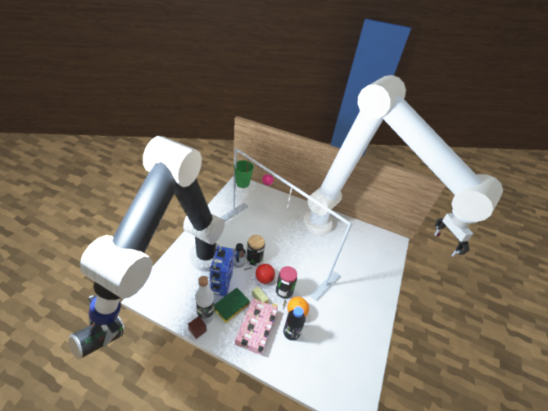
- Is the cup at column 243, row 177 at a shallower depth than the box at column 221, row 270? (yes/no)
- no
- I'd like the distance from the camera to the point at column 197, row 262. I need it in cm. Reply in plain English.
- About 126.2 cm from the camera.
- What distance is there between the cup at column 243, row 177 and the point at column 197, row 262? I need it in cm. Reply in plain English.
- Looks like 38.6 cm.
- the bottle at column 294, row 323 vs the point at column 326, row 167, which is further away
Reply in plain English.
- I think the point at column 326, row 167.
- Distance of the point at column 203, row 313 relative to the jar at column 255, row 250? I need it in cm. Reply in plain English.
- Roughly 30.6 cm in a straight line.
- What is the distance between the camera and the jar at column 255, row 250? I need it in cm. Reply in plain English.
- The depth is 125.3 cm.
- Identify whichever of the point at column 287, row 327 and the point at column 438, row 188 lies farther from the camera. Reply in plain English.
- The point at column 438, row 188 is further.
